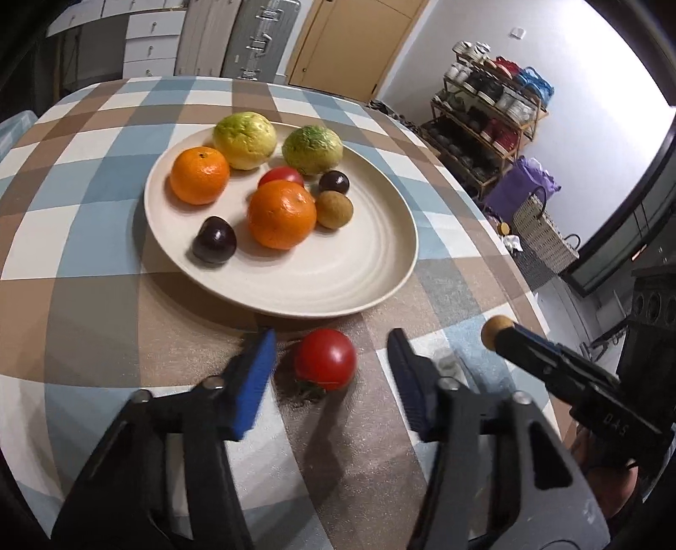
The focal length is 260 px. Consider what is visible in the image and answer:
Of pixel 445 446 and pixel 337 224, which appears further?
pixel 337 224

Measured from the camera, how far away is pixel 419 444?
0.124 m

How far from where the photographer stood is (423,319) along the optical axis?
186 millimetres

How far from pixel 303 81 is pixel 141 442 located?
2566 mm

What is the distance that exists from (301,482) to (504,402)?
97 mm

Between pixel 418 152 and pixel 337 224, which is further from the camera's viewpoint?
pixel 418 152

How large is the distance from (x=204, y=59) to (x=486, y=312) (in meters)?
1.809

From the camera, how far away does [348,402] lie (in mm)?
129

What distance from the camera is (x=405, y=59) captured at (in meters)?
1.938

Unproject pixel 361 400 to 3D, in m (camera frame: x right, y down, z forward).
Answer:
(0.016, 0.075, 0.131)

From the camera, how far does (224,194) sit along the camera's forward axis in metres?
0.180

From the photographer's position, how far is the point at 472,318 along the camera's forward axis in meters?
0.209

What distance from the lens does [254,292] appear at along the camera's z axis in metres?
0.143

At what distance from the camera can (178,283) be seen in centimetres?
13.1

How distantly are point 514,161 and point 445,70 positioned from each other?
1190 millimetres

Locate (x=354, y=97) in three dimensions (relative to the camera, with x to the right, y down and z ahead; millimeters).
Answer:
(234, -1705, 2242)

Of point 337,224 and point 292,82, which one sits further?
point 292,82

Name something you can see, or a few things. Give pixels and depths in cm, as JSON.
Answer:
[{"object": "red tomato", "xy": [325, 359], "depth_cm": 11.3}, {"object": "cream plate", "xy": [338, 279], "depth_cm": 17.3}, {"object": "wicker basket", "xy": [545, 232], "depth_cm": 77.4}, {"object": "shoe rack", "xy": [485, 114], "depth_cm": 121.7}, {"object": "small brown round fruit", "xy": [497, 332], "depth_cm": 13.9}]
